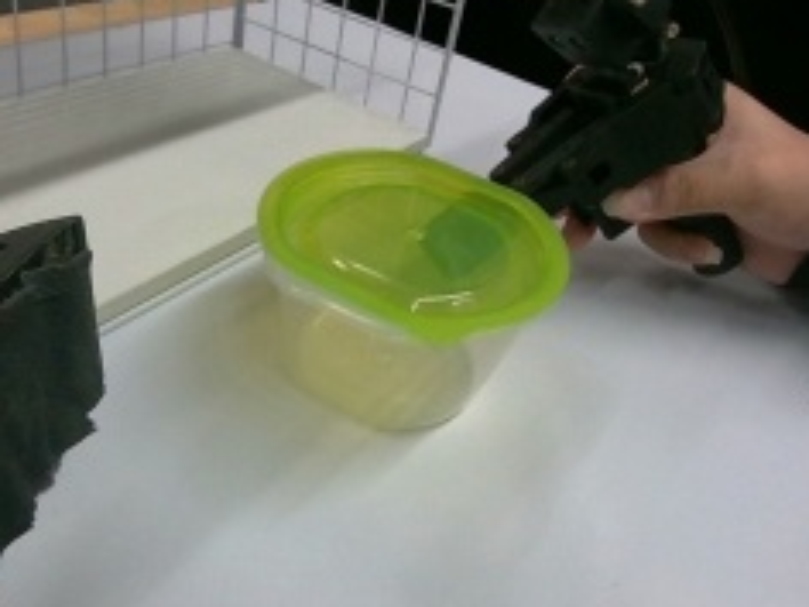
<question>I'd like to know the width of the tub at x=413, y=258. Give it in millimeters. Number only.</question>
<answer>98</answer>
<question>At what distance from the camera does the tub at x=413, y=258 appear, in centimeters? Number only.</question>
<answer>28.3</answer>
